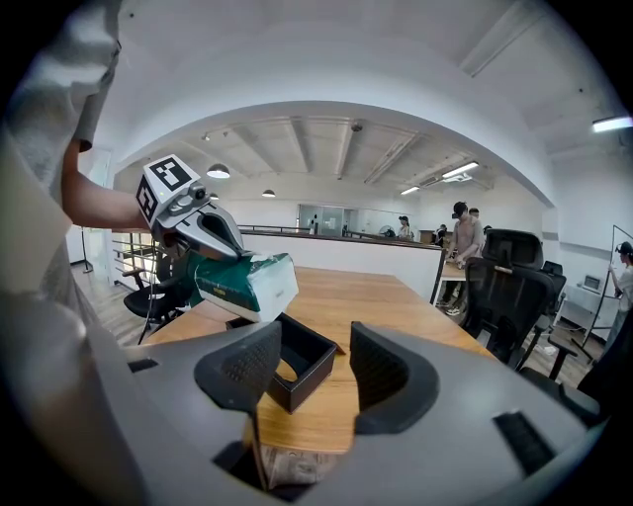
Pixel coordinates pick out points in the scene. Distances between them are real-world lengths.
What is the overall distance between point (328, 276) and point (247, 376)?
3.075 feet

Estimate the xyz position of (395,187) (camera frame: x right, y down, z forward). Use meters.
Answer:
(3.261, -2.679, 5.732)

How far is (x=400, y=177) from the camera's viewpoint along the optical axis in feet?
17.57

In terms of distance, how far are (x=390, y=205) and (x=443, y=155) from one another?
298.9 centimetres

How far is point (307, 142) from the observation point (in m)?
4.11

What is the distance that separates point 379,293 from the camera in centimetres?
75.4

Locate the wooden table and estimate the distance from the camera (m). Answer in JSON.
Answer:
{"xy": [396, 307], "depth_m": 0.596}

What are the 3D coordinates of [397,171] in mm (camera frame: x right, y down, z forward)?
(2968, -2976, 4926)

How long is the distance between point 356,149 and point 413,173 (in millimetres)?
2471

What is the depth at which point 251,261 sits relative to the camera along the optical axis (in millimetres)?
183

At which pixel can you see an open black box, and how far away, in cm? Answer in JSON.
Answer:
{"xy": [298, 388], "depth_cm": 17.6}

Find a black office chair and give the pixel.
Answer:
(509, 292)

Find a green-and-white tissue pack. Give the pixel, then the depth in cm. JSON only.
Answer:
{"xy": [242, 282], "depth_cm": 15.7}

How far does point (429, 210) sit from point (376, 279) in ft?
21.03

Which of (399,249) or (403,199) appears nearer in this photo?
(399,249)

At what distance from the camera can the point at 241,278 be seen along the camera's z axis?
16.2 centimetres

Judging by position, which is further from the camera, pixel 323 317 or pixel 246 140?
pixel 246 140

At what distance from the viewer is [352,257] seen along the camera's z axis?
113.6cm

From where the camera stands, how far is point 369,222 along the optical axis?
235.86 inches

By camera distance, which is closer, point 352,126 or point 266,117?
point 266,117

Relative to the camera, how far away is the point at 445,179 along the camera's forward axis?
3.34 m
